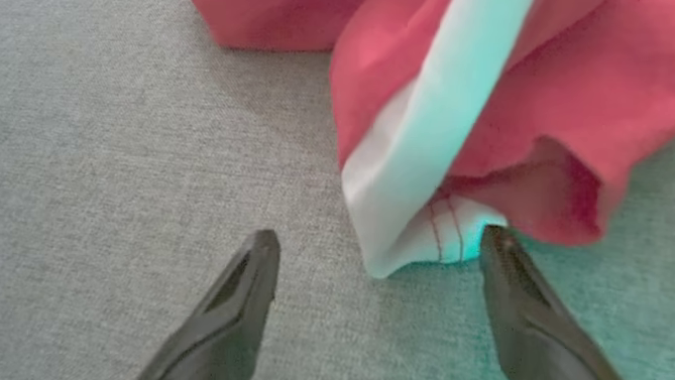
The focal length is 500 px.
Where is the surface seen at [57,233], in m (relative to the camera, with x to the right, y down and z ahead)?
(-0.083, 0.013, 0.153)

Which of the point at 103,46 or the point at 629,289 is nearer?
the point at 629,289

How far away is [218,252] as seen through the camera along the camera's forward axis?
5.46 inches

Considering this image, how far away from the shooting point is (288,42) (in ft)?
0.590

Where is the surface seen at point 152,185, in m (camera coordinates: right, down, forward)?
(-0.056, -0.001, 0.157)

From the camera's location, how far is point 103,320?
0.134 meters

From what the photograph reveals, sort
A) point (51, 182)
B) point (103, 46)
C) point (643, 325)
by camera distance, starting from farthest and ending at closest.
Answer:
point (103, 46)
point (51, 182)
point (643, 325)

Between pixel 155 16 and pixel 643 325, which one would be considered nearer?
pixel 643 325

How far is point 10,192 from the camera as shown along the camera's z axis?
6.55 inches

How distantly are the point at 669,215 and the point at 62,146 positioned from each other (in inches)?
7.38

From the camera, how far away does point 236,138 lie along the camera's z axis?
0.163 m

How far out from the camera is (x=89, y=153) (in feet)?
0.558

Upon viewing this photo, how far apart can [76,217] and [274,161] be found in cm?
6.2

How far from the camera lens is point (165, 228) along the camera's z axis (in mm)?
147

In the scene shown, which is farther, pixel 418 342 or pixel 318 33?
pixel 318 33

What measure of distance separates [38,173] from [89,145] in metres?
0.018

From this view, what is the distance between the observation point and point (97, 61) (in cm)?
20.1

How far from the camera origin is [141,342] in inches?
5.05

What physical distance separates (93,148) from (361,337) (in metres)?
0.113

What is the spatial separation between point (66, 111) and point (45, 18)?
7.1cm

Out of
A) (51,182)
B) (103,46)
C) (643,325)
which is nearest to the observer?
(643,325)

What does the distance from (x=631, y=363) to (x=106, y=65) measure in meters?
0.200

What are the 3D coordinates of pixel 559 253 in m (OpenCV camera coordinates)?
(0.055, 0.016, 0.120)
